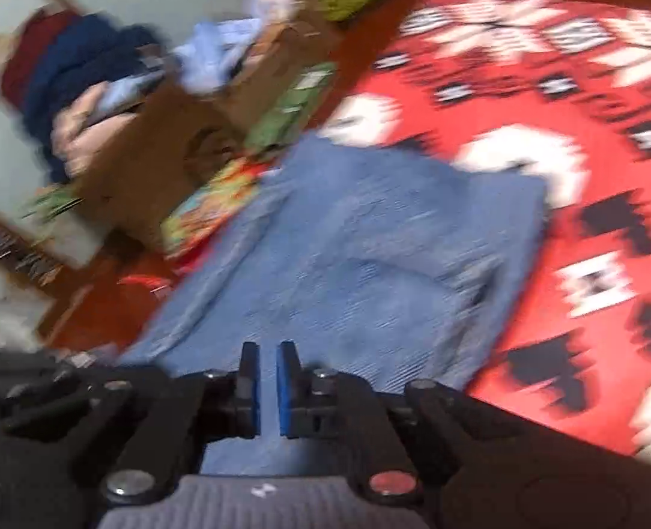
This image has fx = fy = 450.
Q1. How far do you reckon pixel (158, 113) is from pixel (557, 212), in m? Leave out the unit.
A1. 1.084

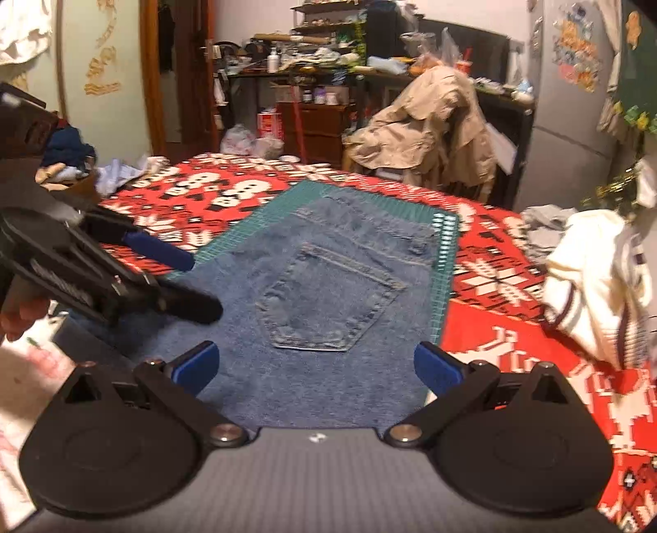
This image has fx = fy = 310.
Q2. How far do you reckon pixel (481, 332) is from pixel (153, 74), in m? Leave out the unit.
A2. 2.142

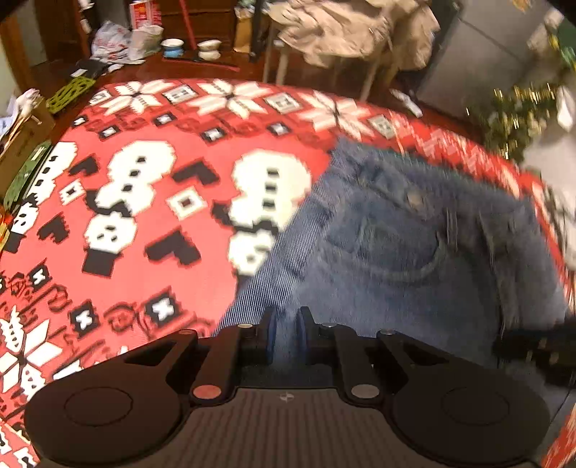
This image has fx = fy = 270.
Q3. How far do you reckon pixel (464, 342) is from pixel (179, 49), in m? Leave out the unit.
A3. 1.769

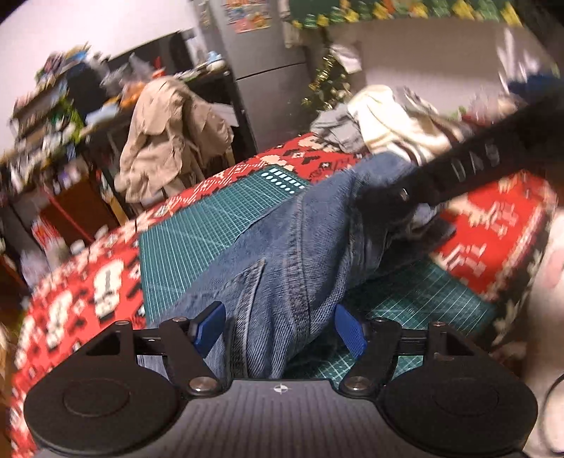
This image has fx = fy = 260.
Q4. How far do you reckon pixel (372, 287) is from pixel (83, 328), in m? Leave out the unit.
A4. 0.387

